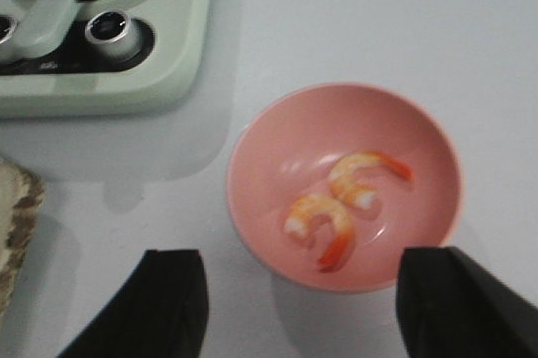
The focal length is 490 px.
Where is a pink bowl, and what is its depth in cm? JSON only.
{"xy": [285, 154], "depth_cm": 33.7}
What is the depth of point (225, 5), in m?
0.449
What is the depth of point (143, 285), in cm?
9.7
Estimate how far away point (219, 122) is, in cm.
39.0
